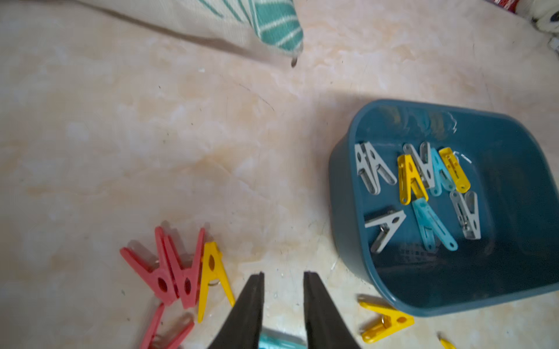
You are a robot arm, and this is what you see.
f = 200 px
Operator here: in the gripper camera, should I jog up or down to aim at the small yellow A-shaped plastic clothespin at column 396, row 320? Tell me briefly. It's down.
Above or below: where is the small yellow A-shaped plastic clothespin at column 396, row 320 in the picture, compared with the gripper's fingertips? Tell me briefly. In the picture, the small yellow A-shaped plastic clothespin at column 396, row 320 is below the gripper's fingertips.
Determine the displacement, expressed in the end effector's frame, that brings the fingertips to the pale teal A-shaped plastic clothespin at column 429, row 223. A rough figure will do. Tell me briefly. You'd move 0.16 m right, 0.06 m down and 0.11 m forward.
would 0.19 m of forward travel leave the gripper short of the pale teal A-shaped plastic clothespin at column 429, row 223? No
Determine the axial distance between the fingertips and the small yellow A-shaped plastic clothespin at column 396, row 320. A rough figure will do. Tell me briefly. Around 0.05 m to go.
